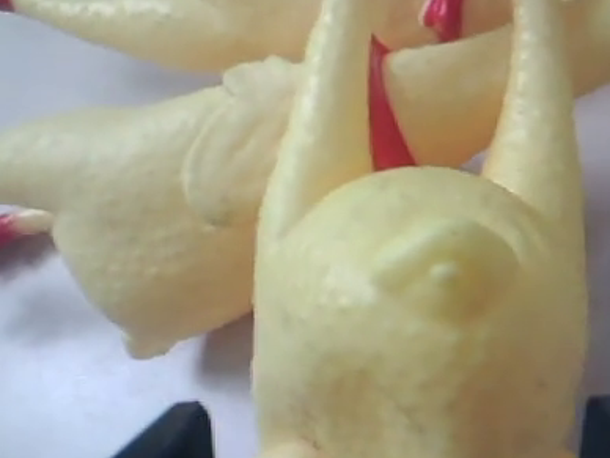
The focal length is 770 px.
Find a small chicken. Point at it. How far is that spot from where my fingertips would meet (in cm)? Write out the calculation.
Where the fingertips would meet: at (393, 453), depth ≈ 12.0 cm
Small chicken: at (422, 295), depth ≈ 14.8 cm
Forward = object depth - fingertip depth = 14.8 - 12.0 = 2.8 cm
Right of the fingertips ≈ 0.5 cm
Down from the fingertips ≈ -2.3 cm
Distance = sqrt(forward^2 + right^2 + down^2) = sqrt(2.8^2 + 0.5^2 + (-2.3)^2) = 3.7 cm
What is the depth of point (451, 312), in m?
0.15
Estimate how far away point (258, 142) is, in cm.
21.6
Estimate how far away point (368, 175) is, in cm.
20.2
